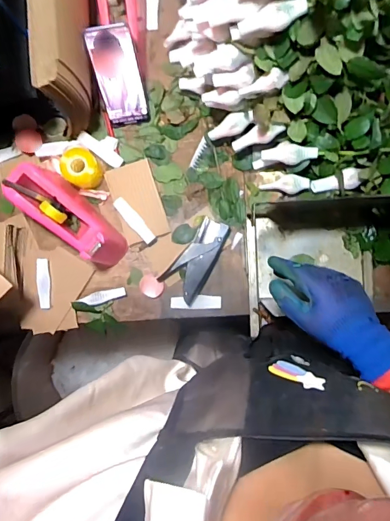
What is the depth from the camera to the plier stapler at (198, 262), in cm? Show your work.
Edge pixels: (230, 228), (183, 290)
True span across the view ≈ 13.6 cm
Span in pixels = √((230 - 183)² + (290 - 228)²) = 78 px
Focal length ≈ 390 px
Depth = focal length · true span / span in pixels = 390 · 13.6 / 78 = 68.0 cm
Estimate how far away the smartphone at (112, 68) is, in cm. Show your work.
Edge pixels: (104, 25), (129, 124)
True span across the view ≈ 17.0 cm
Span in pixels = √((129 - 104)² + (124 - 25)²) = 102 px
Depth = focal length · true span / span in pixels = 390 · 17.0 / 102 = 65.0 cm
